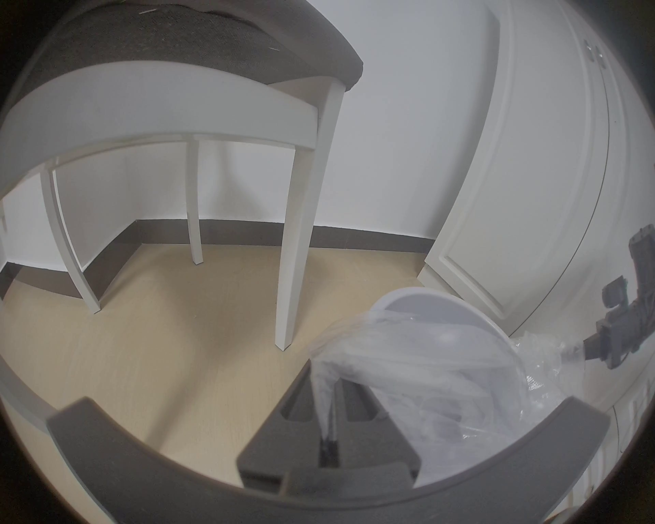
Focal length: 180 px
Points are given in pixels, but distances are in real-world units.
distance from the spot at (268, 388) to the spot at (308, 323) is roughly 17.1 centimetres
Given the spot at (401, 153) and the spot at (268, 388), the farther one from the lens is the spot at (401, 153).
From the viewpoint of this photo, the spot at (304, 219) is 18.3 centimetres away.
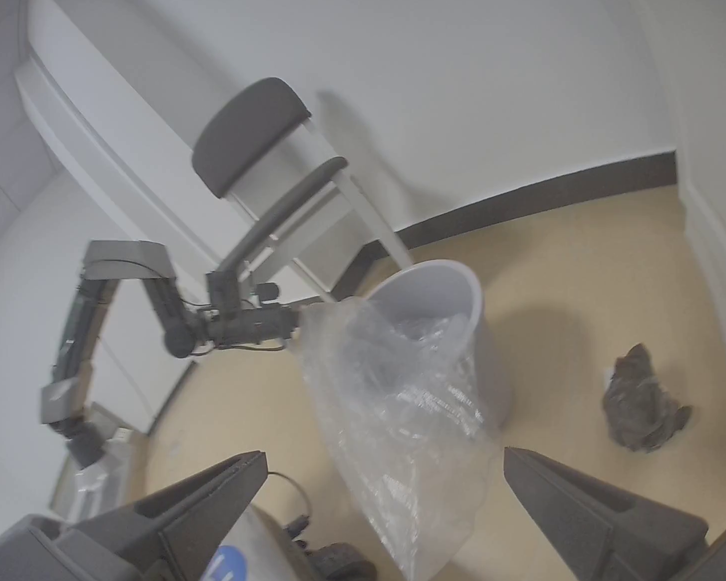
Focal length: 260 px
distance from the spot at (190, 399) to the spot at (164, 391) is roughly 92.3 centimetres
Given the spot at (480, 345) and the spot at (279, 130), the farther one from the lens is the spot at (279, 130).
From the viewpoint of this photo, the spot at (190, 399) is 178.9 centimetres away.
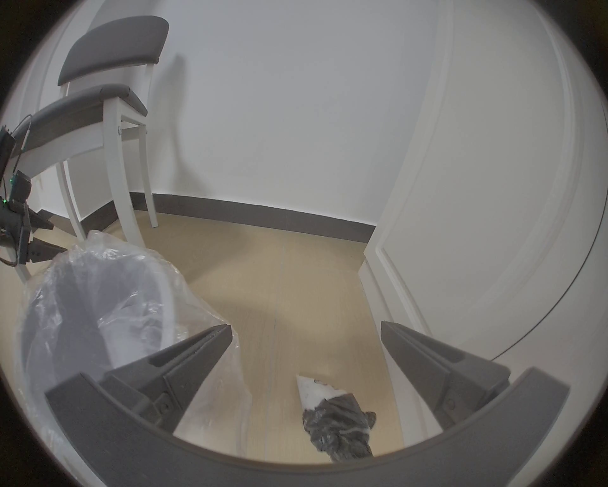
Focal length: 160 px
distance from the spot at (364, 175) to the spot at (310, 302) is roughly 47.7 centimetres
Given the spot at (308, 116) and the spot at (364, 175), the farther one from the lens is the spot at (364, 175).
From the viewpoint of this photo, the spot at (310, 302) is 41.8 centimetres away.
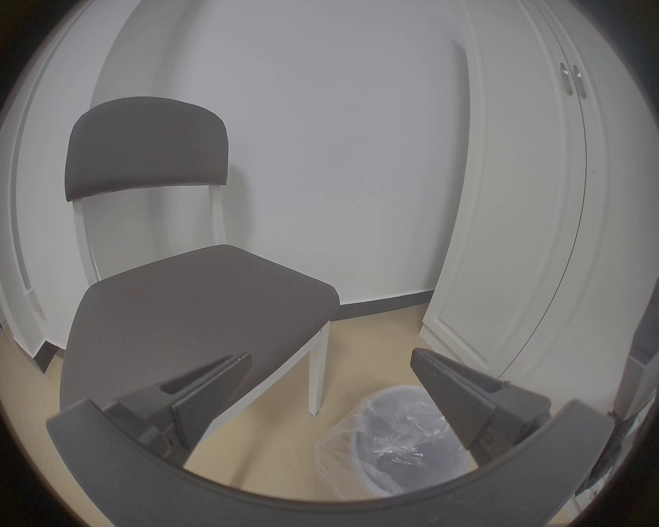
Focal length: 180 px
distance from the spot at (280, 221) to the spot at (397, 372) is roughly 70.2 centimetres
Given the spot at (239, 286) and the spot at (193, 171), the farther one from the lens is the spot at (193, 171).
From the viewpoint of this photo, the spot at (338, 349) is 67.8 centimetres away.
